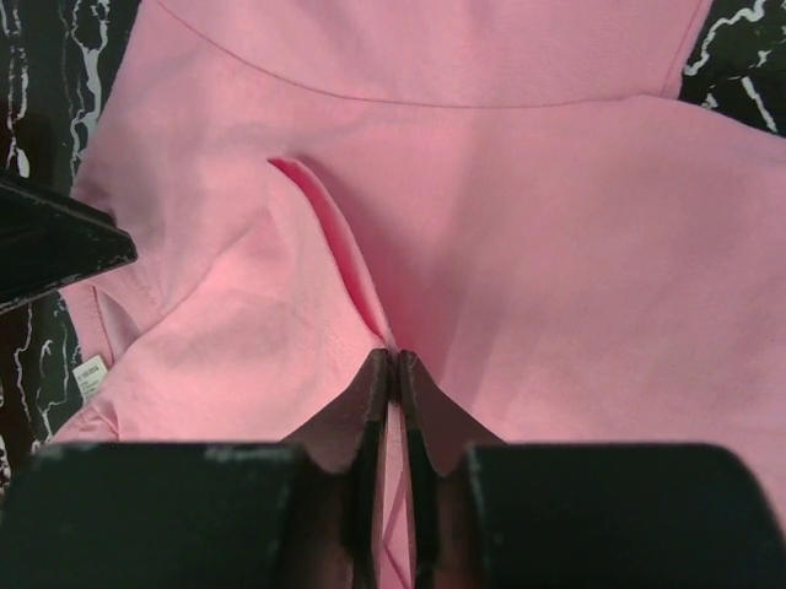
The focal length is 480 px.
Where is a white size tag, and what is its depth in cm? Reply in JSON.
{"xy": [91, 373], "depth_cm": 26.1}
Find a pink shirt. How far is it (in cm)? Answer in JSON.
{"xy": [479, 187], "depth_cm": 16.6}
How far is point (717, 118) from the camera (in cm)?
13.7
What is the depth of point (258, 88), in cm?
19.2
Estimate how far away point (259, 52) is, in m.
0.19
